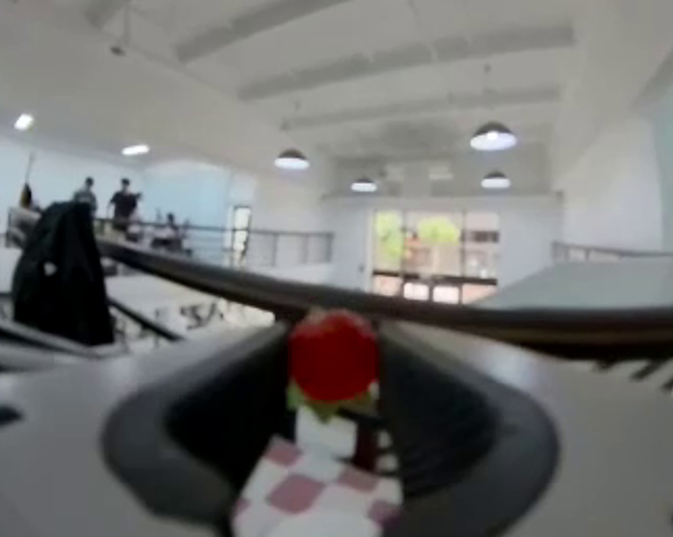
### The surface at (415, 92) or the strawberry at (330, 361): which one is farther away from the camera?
The surface at (415, 92)

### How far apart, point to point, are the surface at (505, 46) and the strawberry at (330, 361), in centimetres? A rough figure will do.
427 centimetres

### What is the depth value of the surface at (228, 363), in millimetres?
85 millimetres

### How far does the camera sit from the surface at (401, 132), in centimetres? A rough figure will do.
538 centimetres

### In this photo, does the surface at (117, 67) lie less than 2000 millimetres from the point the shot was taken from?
No

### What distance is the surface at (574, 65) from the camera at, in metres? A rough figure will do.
2.91 metres

